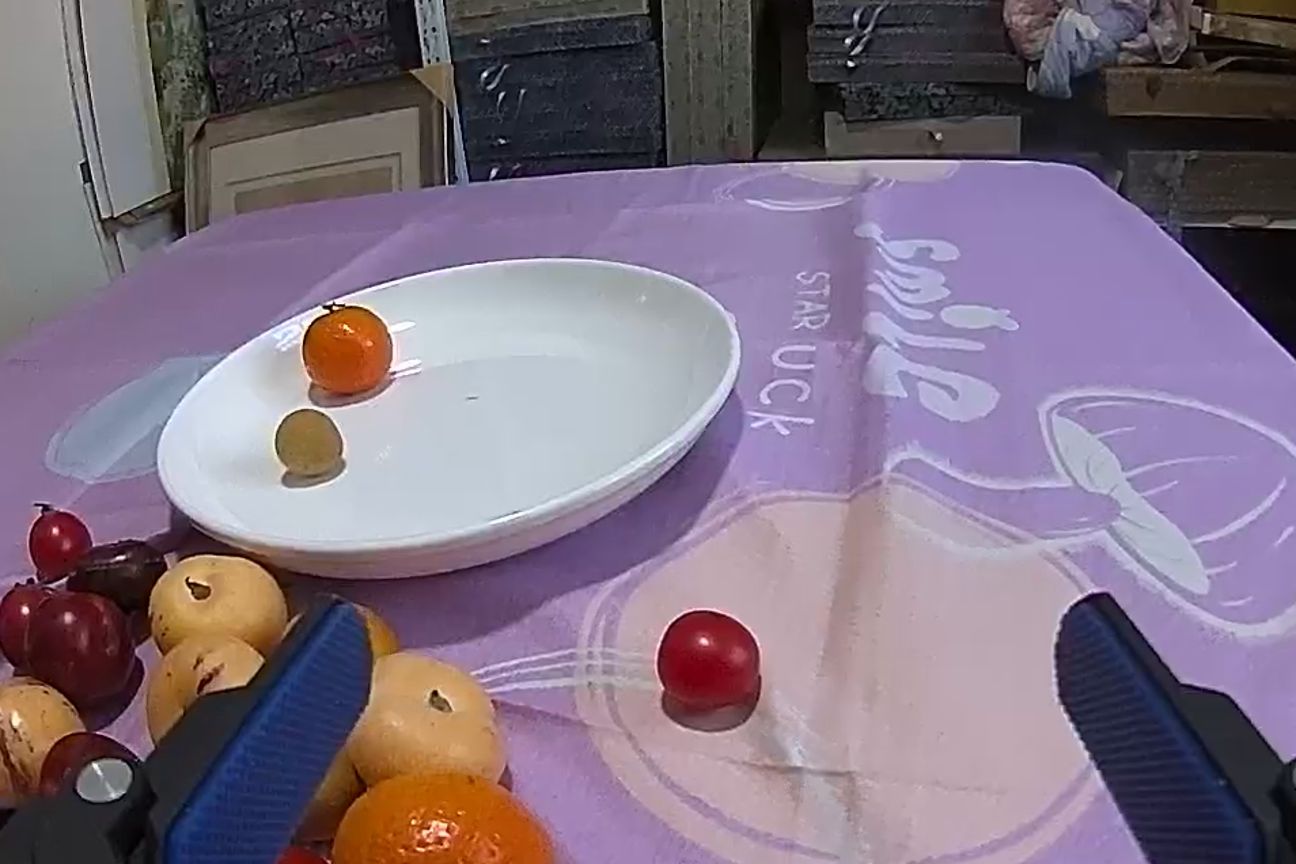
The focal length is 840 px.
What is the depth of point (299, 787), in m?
0.083
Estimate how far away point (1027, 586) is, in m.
0.247
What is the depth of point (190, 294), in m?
0.601
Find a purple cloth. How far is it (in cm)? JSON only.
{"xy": [992, 405], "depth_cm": 35.0}
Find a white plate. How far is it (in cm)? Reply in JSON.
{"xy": [538, 393], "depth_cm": 37.4}
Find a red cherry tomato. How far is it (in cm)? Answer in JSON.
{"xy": [705, 656], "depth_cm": 20.9}
